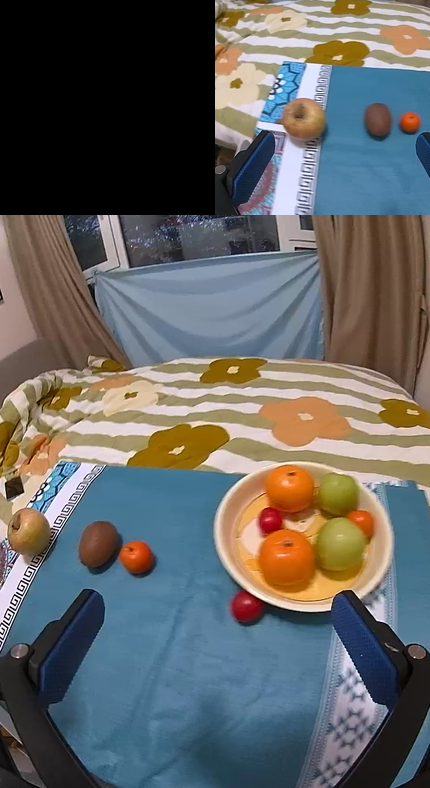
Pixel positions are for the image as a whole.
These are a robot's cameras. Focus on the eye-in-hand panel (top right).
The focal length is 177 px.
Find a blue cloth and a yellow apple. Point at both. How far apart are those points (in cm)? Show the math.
Blue cloth: pixel (376, 180), depth ≈ 24.5 cm
Yellow apple: pixel (304, 118), depth ≈ 26.0 cm
Gap in the image plane ≈ 14.9 cm
Depth gap = 26.0 − 24.5 = 1.5 cm
Straight-line distance = √(gap in the image plane² + depth gap²) = √(14.9² + 1.5²) = 15.0 cm
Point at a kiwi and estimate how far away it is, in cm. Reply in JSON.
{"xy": [378, 119], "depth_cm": 28.9}
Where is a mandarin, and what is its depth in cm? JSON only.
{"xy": [409, 122], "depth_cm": 29.2}
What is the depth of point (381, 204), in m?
0.215
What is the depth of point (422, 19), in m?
1.045
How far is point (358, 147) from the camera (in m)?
0.287
